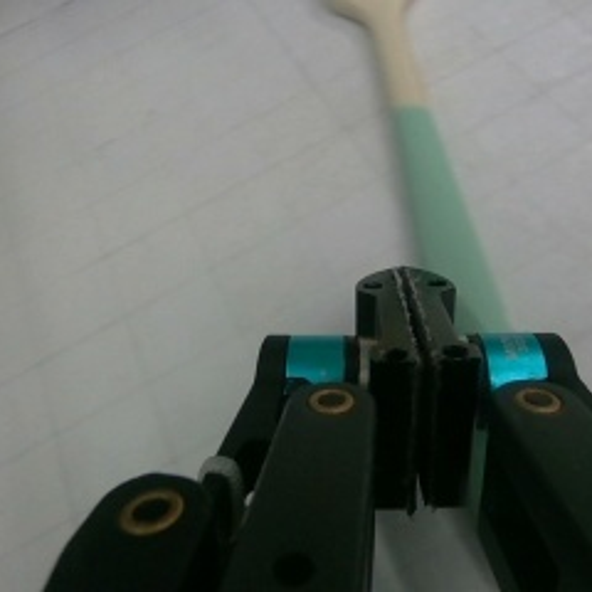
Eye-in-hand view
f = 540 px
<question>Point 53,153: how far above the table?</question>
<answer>It's 0.00 metres up.</answer>
